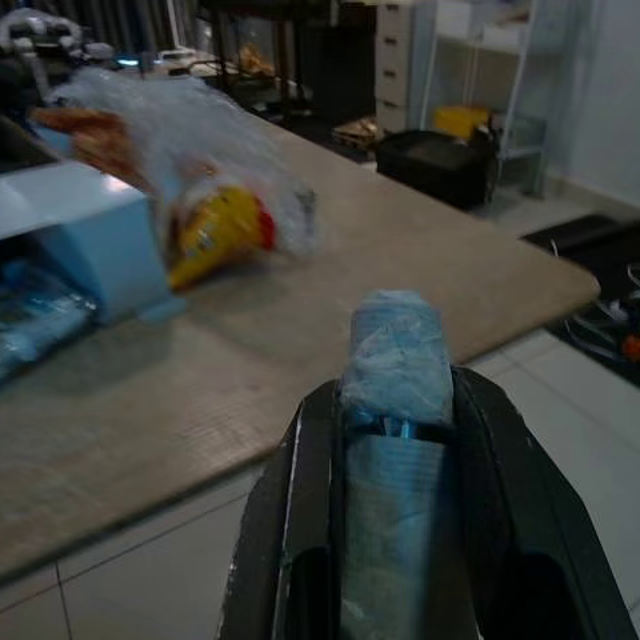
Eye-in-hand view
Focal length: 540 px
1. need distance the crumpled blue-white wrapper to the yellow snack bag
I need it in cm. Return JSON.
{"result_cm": 28.9}
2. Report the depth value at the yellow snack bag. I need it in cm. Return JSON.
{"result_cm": 36.3}
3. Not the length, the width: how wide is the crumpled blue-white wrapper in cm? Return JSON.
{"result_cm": 1.9}
